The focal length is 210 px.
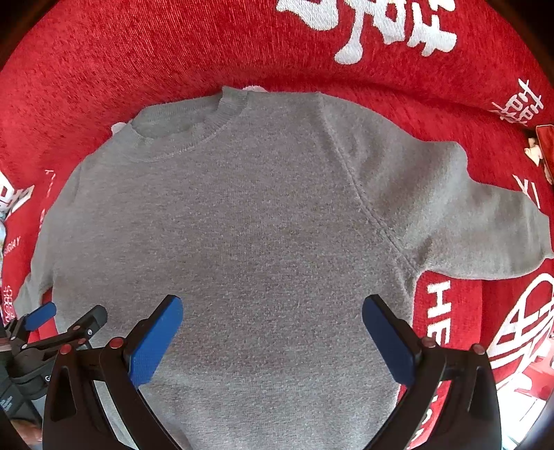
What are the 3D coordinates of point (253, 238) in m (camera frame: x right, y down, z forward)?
(-0.017, 0.005, 0.168)

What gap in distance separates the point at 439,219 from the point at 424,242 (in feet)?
0.10

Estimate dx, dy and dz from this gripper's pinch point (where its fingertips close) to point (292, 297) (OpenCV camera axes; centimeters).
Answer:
(1.2, 1.3, 2.9)

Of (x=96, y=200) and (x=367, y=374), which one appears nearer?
(x=367, y=374)

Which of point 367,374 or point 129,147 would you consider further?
point 129,147

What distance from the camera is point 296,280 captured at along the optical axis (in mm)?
160

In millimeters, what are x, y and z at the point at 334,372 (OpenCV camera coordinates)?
(48, 113, 140)

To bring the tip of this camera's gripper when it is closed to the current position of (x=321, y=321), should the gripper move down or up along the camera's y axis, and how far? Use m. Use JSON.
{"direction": "down", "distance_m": 0.032}

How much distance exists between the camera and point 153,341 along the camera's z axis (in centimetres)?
7.1

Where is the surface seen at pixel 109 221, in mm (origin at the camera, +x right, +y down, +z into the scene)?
(-178, -13, 179)

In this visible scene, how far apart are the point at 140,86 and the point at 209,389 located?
310 millimetres

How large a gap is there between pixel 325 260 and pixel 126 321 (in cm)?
19.8

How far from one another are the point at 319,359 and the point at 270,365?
0.04m

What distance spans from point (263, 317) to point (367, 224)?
0.367ft

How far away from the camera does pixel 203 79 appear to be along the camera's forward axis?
177mm

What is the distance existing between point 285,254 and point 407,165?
14.2 centimetres

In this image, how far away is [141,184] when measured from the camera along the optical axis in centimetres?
18.4

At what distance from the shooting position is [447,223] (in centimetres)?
16.0

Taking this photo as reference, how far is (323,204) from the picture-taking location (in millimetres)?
170

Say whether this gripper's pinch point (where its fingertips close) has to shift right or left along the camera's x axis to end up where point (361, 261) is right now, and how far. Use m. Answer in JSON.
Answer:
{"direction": "right", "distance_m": 0.068}

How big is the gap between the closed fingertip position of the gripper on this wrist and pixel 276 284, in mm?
31

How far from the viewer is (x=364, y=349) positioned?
0.467 feet

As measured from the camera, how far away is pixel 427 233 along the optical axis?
0.16 m

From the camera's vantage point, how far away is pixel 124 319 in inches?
6.29
